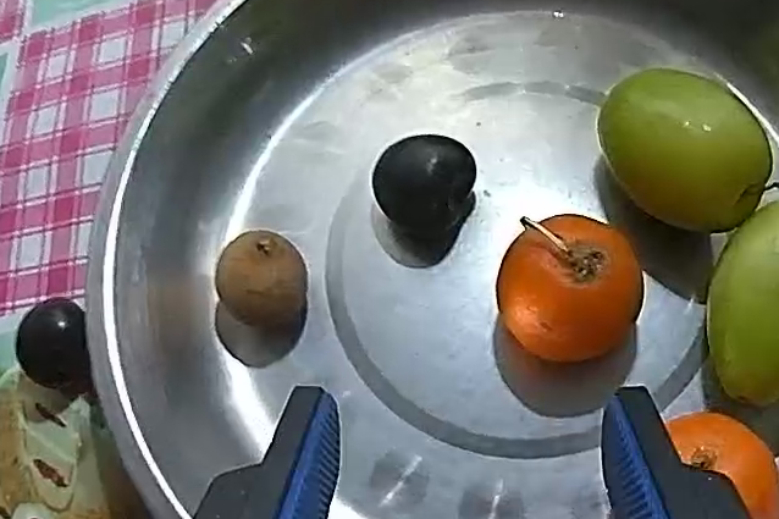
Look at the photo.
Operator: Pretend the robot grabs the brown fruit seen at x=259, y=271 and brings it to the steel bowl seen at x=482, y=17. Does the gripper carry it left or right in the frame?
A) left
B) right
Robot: B
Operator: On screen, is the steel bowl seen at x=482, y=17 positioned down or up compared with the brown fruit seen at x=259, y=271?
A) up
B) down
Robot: A
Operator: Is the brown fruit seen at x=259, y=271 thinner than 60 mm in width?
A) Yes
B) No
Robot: A
